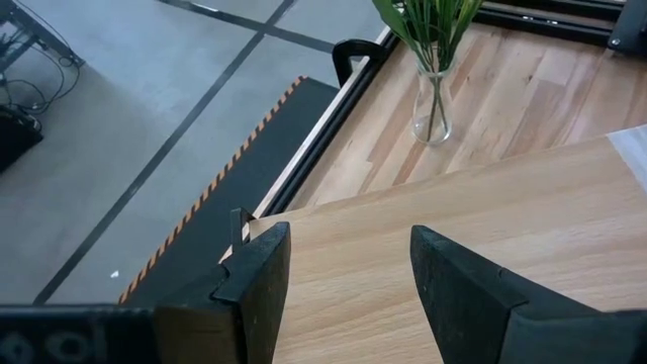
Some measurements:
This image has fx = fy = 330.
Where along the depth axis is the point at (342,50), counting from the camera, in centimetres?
58.8 cm
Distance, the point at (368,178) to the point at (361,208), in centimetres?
18.3 cm
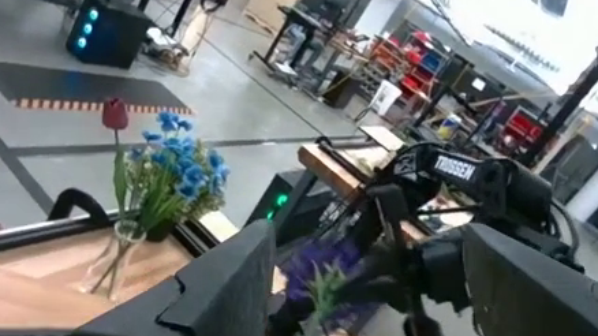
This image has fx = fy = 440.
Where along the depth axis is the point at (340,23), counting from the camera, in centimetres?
533.6 cm
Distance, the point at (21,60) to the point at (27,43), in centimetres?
33.4 cm
